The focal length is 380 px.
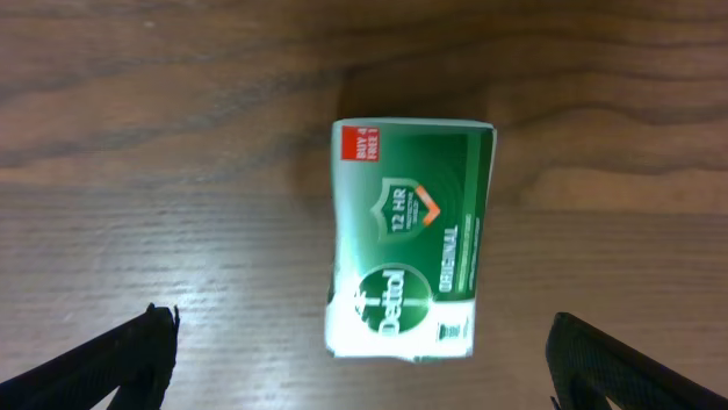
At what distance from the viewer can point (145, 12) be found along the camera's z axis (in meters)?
0.132

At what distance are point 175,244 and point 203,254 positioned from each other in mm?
12

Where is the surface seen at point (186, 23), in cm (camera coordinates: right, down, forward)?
(-6.4, -6.5, 13.4)

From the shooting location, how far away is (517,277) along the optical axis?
0.543 ft

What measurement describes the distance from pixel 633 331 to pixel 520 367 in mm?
56

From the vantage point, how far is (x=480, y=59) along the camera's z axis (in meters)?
0.145

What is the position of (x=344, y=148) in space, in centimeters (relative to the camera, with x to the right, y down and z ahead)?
(-0.6, -1.8, 12.2)

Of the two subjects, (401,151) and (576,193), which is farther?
(576,193)

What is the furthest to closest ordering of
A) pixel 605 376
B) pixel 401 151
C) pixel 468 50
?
pixel 468 50 > pixel 401 151 > pixel 605 376

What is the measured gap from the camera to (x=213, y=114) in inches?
5.55

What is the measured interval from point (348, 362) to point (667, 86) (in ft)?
0.579

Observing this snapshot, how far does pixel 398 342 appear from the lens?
0.447 ft

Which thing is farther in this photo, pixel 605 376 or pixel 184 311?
pixel 184 311

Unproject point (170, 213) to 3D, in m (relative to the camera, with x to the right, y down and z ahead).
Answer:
(-0.076, 0.003, 0.147)

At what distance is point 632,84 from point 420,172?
10.2 cm

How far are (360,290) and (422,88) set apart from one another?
0.261 feet

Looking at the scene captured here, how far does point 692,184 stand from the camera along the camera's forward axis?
0.534 feet

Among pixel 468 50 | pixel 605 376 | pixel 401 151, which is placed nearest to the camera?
pixel 605 376

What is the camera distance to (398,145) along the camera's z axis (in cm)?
12.2

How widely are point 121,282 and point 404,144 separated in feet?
0.416

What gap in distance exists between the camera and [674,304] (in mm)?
175

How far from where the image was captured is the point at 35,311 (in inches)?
5.96

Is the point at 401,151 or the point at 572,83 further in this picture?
the point at 572,83
